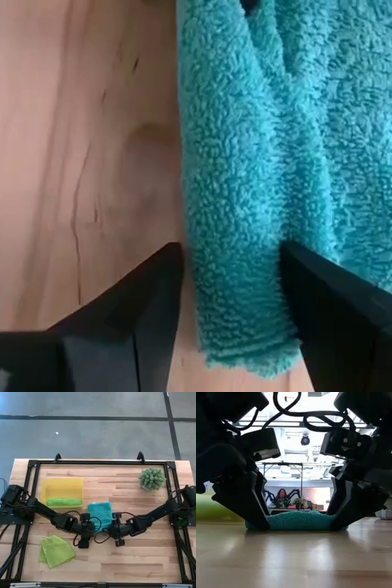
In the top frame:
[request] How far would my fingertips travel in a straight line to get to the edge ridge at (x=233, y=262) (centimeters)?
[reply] roughly 1.1 centimeters
